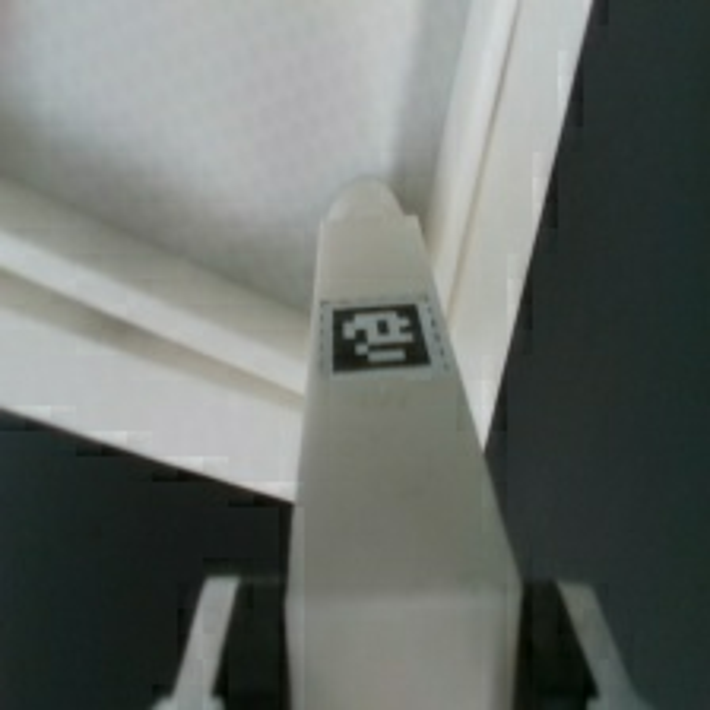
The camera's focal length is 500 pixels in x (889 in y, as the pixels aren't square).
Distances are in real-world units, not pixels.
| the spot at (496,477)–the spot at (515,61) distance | 0.104 m |
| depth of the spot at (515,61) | 0.152 m |
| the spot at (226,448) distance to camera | 0.173 m |
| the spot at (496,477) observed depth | 0.218 m |
